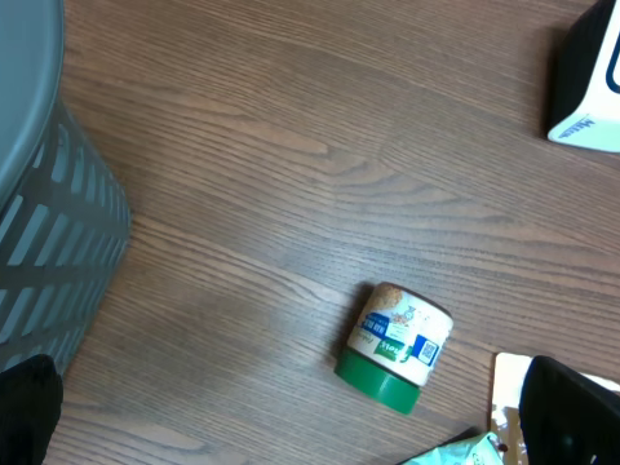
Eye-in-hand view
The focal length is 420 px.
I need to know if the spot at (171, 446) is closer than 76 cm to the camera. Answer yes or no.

Yes

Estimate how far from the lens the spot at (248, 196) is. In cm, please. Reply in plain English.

The camera sees the spot at (248, 196) at a depth of 37.7 cm.

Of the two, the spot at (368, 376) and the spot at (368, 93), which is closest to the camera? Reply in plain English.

Checking the spot at (368, 376) against the spot at (368, 93), the one with less depth is the spot at (368, 376).

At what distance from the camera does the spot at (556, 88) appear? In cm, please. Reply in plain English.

In this image, the depth of the spot at (556, 88) is roughly 42.3 cm.

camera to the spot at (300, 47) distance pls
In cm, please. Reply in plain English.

The depth of the spot at (300, 47) is 40.2 cm.

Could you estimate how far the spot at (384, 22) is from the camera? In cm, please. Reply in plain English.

Along the camera's viewing axis, the spot at (384, 22) is 41.7 cm out.

